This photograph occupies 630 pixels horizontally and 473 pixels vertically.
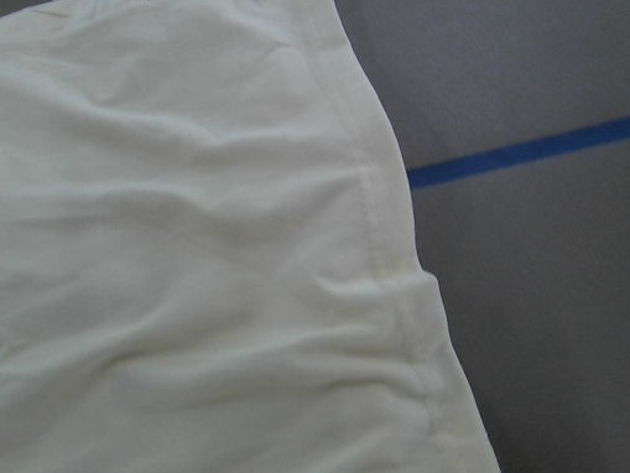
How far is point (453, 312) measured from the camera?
23.7cm

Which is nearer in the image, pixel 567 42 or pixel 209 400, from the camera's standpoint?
pixel 209 400

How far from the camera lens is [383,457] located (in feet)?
0.725

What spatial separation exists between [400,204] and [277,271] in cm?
5.8

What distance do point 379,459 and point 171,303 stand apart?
10.4cm

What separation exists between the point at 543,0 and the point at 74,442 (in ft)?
0.948

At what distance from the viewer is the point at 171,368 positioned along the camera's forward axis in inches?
9.28

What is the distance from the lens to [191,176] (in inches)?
10.27

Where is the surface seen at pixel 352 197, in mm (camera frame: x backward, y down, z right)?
(-244, -17, 16)

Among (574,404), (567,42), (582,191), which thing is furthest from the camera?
(567,42)

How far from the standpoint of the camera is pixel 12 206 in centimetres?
26.1

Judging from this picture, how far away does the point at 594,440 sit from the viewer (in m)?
0.216

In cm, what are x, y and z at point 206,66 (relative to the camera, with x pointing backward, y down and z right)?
(-27.9, -8.4, -5.4)

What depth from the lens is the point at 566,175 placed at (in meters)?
0.248

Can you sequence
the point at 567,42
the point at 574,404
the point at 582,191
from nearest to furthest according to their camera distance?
the point at 574,404
the point at 582,191
the point at 567,42

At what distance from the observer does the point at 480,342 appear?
232mm

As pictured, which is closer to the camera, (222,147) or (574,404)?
(574,404)

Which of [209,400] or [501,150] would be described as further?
[501,150]

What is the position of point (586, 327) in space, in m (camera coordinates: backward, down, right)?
(-0.228, 0.035, 0.105)

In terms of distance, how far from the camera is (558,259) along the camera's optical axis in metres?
0.238

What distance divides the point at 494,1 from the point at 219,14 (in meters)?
0.134

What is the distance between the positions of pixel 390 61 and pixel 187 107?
101mm

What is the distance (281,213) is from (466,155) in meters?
0.087
